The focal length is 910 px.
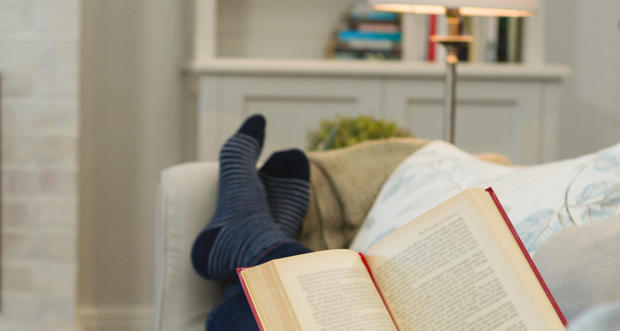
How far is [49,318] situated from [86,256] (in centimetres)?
43

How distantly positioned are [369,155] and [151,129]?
4.83 feet

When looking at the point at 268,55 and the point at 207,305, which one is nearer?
the point at 207,305

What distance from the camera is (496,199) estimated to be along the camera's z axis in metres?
0.95

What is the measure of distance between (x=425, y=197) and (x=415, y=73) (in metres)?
1.44

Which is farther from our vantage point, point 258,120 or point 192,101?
point 192,101

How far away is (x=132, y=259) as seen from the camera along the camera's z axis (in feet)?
9.82

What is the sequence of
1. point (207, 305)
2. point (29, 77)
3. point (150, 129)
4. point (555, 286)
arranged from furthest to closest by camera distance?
point (150, 129)
point (29, 77)
point (207, 305)
point (555, 286)

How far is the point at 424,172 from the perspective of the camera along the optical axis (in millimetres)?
1426

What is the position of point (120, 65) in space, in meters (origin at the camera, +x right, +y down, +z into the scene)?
(-0.62, -0.32, 2.91)

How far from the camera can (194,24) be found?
2.72m

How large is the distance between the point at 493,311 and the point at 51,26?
6.17 ft

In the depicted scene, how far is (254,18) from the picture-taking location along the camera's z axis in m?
3.04

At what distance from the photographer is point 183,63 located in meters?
2.90

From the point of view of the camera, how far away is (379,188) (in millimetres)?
1571

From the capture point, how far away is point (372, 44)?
2861 millimetres

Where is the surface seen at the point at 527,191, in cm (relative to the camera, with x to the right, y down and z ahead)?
(28, 3, 121)

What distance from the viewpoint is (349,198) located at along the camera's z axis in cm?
156

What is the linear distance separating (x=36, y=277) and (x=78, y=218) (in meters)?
0.29

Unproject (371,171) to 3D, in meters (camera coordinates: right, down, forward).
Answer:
(0.11, 0.01, 1.59)

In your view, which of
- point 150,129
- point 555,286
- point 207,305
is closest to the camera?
point 555,286

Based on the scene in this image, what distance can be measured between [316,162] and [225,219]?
26 cm

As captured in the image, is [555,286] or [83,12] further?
[83,12]
